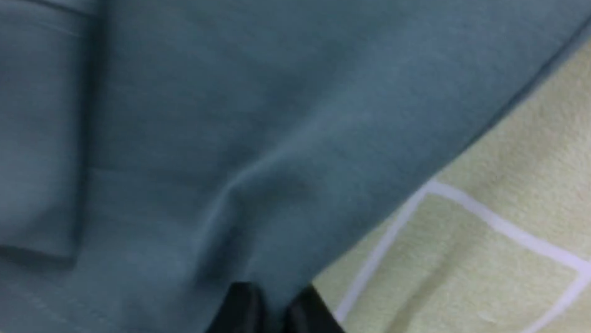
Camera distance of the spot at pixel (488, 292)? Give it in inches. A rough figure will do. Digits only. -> 5
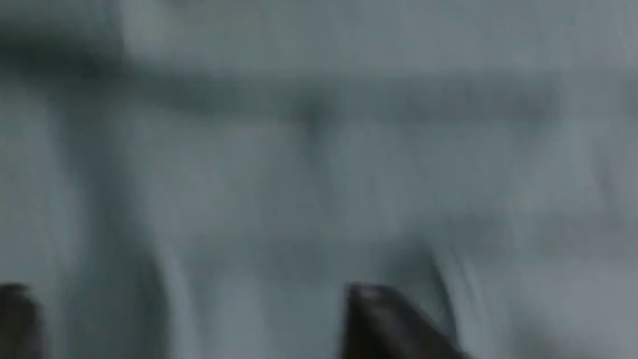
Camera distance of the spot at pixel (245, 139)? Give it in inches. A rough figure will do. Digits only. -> 7
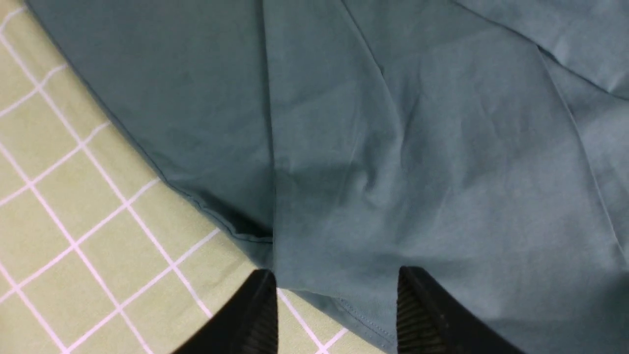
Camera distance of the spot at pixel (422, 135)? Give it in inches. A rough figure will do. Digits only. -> 11
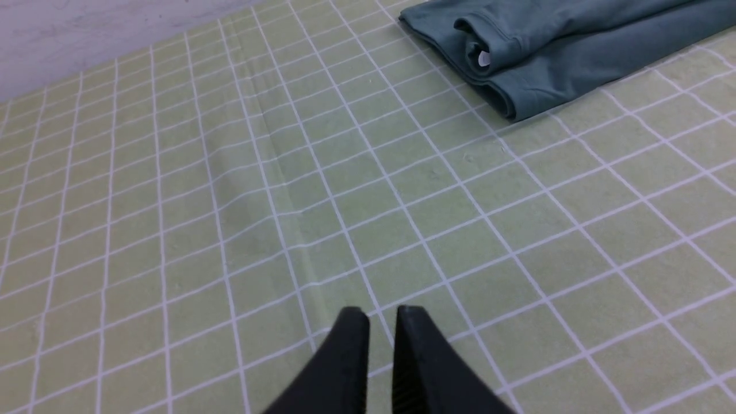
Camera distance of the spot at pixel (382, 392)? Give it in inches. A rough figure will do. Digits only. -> 12
